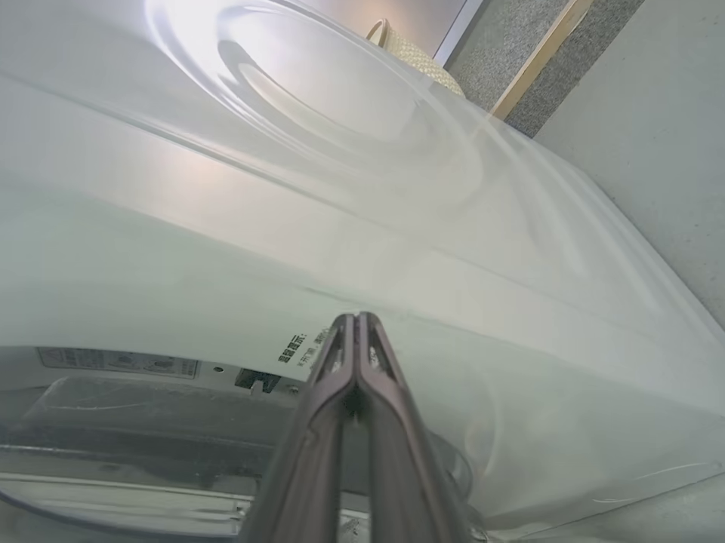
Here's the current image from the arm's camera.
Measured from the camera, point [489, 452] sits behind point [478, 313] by 8 centimetres.
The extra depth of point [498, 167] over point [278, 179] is 20 centimetres.
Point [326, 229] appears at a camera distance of 16 centimetres.
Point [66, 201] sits 11 centimetres from the camera.
